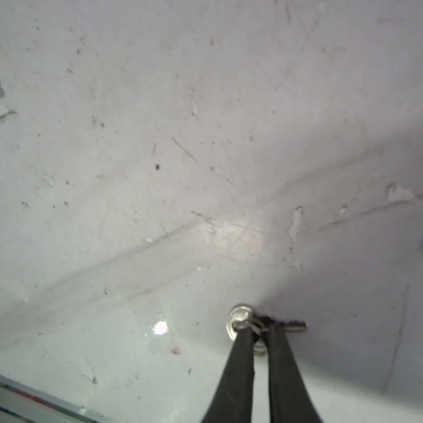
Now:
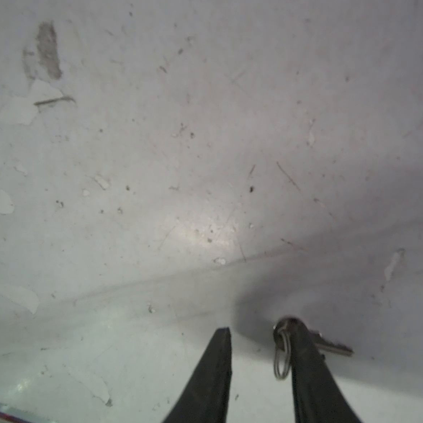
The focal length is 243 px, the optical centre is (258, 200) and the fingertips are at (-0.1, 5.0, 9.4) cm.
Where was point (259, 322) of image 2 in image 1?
[192, 295]
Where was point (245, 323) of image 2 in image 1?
[180, 298]
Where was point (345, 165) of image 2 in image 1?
[229, 129]
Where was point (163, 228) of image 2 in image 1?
[99, 215]
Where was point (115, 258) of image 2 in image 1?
[71, 247]
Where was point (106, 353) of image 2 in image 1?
[82, 334]
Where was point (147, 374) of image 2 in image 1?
[116, 352]
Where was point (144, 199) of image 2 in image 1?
[81, 190]
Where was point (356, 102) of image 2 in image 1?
[225, 64]
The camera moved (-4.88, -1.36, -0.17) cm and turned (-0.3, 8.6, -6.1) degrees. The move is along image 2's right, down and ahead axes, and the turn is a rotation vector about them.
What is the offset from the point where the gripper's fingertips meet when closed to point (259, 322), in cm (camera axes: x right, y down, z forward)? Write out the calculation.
Same point in image 1: (192, 295)
Lens distortion: small
Without the rotation = (192, 295) rotated by (0.3, -8.6, 6.1) degrees = (141, 289)
Shift in x = 141 - 259 = -118 px
Pixels from centre = 141 - 258 = -117 px
Depth = (focal length * move right - pixels from centre * move ahead) / shift = (243 * (-4.88) - (-117) * (-0.17)) / (-118) = (-1185.84 - 19.89) / (-118) = -1205.73 / (-118) = 10.2 cm
Right of the camera ~ 0.0 cm
Down from the camera ~ 4.8 cm
From the fingertips = (right, down, depth) - fingertips = (0.0, 4.8, 10.2) - (-0.1, 5.0, 9.4) = (0.1, -0.2, 0.8) cm
Between the fingers? maybe
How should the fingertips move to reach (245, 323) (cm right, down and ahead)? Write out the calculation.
Same point in image 1: (180, 298)
Lens distortion: small
Without the rotation = (180, 298) rotated by (0.3, -8.6, 6.1) degrees = (127, 292)
Shift in x = 127 - 245 = -118 px
Pixels from centre = 127 - 258 = -131 px
Depth = (focal length * move right - pixels from centre * move ahead) / shift = (243 * (-4.88) - (-131) * (-0.17)) / (-118) = (-1185.84 - 22.27) / (-118) = -1208.11 / (-118) = 10.2 cm
Right of the camera ~ -0.6 cm
Down from the camera ~ 4.9 cm
From the fingertips = (right, down, depth) - fingertips = (-0.6, 4.9, 10.2) - (-0.1, 5.0, 9.4) = (-0.5, -0.1, 0.8) cm
Between the fingers? maybe
